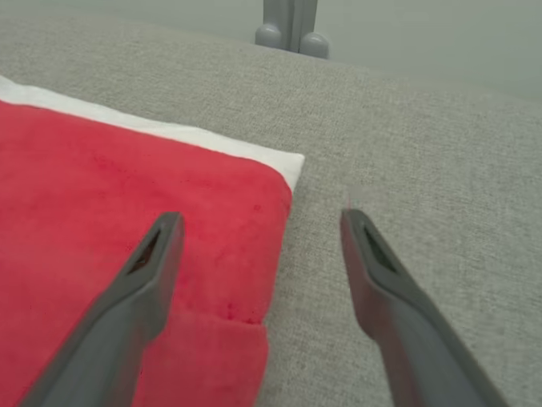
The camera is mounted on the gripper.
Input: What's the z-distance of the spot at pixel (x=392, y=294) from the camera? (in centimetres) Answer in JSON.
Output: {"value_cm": 8.4}
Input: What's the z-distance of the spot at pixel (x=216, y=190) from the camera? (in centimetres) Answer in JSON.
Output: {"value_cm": 13.8}
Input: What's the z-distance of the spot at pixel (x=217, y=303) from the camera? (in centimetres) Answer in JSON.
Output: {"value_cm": 11.2}
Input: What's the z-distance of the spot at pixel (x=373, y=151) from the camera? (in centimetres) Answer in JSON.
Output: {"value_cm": 21.2}
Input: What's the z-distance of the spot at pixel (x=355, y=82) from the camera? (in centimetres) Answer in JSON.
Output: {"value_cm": 27.1}
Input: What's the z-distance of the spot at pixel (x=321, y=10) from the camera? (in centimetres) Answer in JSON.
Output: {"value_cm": 53.2}
